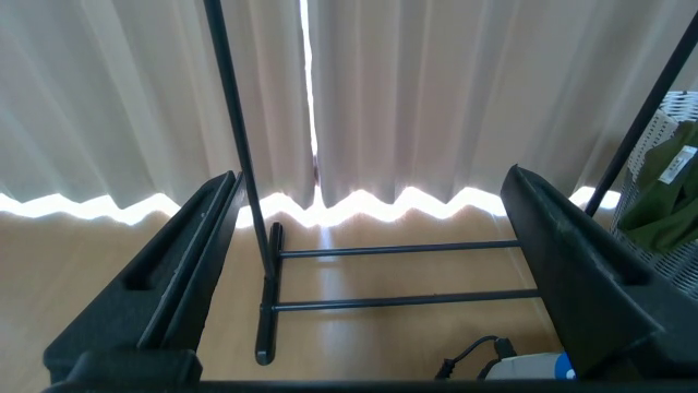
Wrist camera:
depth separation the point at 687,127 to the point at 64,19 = 22cm
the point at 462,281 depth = 90cm
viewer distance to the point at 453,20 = 77cm
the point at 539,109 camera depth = 91cm
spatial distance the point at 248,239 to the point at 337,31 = 60cm
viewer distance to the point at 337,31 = 79cm
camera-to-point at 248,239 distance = 101cm
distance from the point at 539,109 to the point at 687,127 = 37cm
